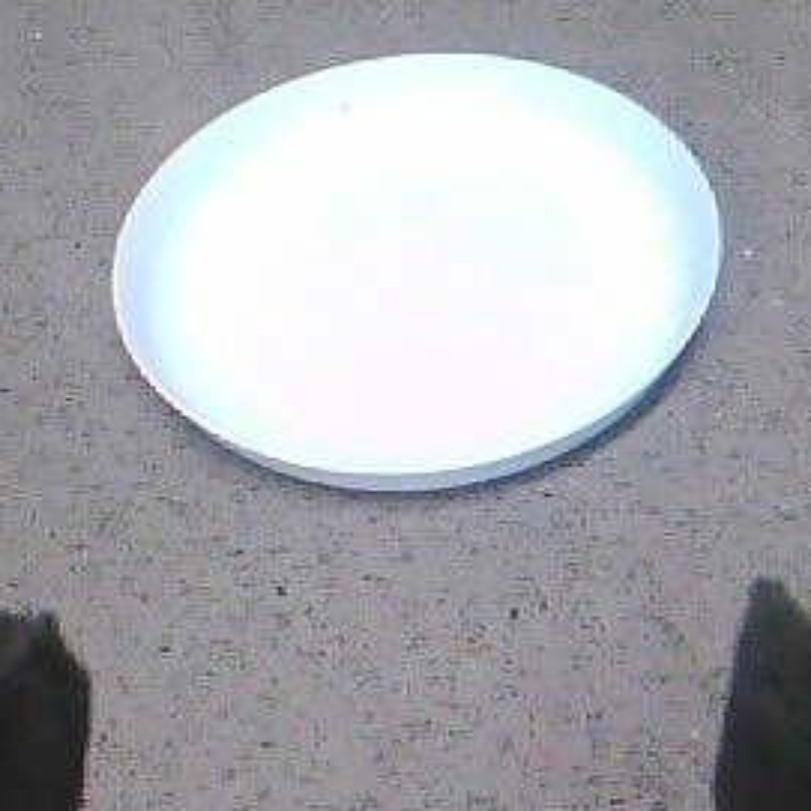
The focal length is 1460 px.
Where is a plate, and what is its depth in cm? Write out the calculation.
Pixel: (411, 273)
Opposite edges: (115, 272), (716, 272)
Span in pixels = 716 − 115 = 601 px
Real span ≈ 18.1 cm
Depth = focal length × real span ÷ span in pixels = 1460 × 18.1 ÷ 601 = 44.0 cm
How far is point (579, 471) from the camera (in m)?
0.403
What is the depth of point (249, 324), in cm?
44.7
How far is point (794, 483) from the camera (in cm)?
39.5
